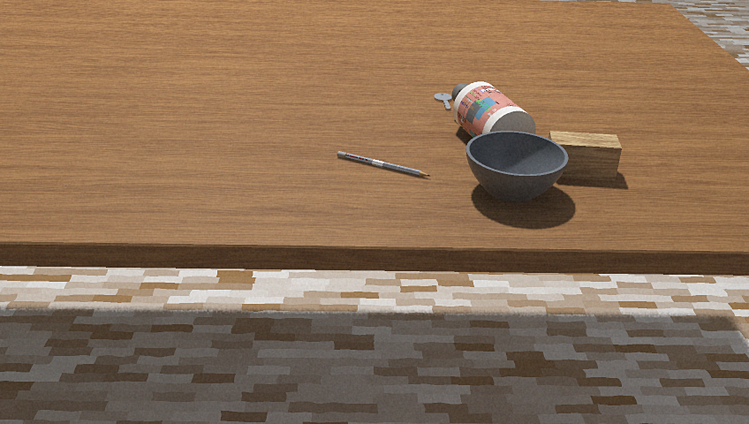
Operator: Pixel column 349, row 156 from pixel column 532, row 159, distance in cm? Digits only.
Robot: 21.9
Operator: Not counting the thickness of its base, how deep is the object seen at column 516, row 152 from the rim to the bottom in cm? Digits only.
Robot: 4.4
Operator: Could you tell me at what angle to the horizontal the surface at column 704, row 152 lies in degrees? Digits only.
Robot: 0
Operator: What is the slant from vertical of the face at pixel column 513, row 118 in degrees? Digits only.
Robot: 0
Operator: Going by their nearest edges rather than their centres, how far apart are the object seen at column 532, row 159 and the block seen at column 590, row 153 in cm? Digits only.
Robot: 0.6
